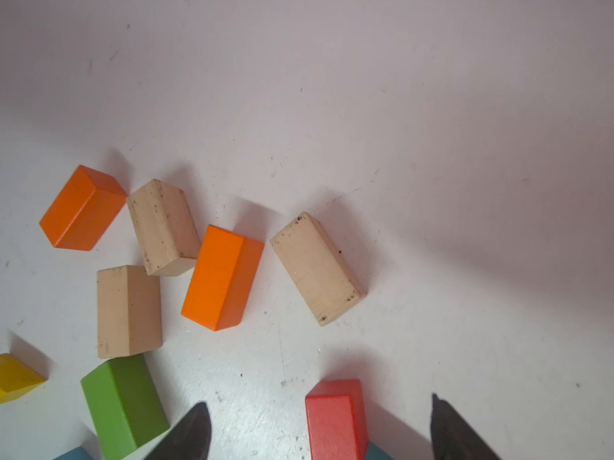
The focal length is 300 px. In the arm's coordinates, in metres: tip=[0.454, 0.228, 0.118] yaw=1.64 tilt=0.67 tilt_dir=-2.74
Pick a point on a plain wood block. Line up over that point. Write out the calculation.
Plain wood block: at (312, 260)
Where the gripper would land: (368, 356)
Offset right in the picture ≈ -0.029 m
Offset up in the picture ≈ 0.056 m
Picture right, in the arm's axes = (cos(yaw), sin(yaw)) = (cos(1.64), sin(1.64)) = (-0.069, 0.998)
Picture up, in the arm's axes = (-sin(yaw), cos(yaw)) = (-0.998, -0.069)
Move = offset right × picture right + offset up × picture up = -0.029 × (-0.069, 0.998) + 0.056 × (-0.998, -0.069) = (-0.054, -0.033) m
New position = tip + move = (0.454, 0.228) + (-0.054, -0.033) = (0.400, 0.195) m
Distance to move = √((-0.054)² + (-0.033)²) = 0.063 m
Lined up already (within 0.02 m)? 0.063 ≥ 0.02, so no
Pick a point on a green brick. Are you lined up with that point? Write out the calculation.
Green brick: at (125, 408)
Where the gripper would land: (368, 356)
Offset right in the picture ≈ -0.168 m
Offset up in the picture ≈ -0.037 m
Picture right, in the arm's axes = (cos(yaw), sin(yaw)) = (cos(1.64), sin(1.64)) = (-0.069, 0.998)
Picture up, in the arm's axes = (-sin(yaw), cos(yaw)) = (-0.998, -0.069)
Move = offset right × picture right + offset up × picture up = -0.168 × (-0.069, 0.998) + (-0.037) × (-0.998, -0.069) = (0.049, -0.165) m
New position = tip + move = (0.454, 0.228) + (0.049, -0.165) = (0.503, 0.063) m
Distance to move = √(0.049² + (-0.165)²) = 0.172 m
Lined up (within 0.02 m)? 0.172 ≥ 0.02, so no
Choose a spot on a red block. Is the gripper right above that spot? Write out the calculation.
Red block: at (333, 402)
Where the gripper would land: (368, 356)
Offset right in the picture ≈ -0.015 m
Offset up in the picture ≈ -0.018 m
Picture right, in the arm's axes = (cos(yaw), sin(yaw)) = (cos(1.64), sin(1.64)) = (-0.069, 0.998)
Picture up, in the arm's axes = (-sin(yaw), cos(yaw)) = (-0.998, -0.069)
Move = offset right × picture right + offset up × picture up = -0.015 × (-0.069, 0.998) + (-0.018) × (-0.998, -0.069) = (0.019, -0.014) m
New position = tip + move = (0.454, 0.228) + (0.019, -0.014) = (0.473, 0.214) m
Distance to move = √(0.019² + (-0.014)²) = 0.024 m
Lined up (within 0.02 m)? 0.024 ≥ 0.02, so no
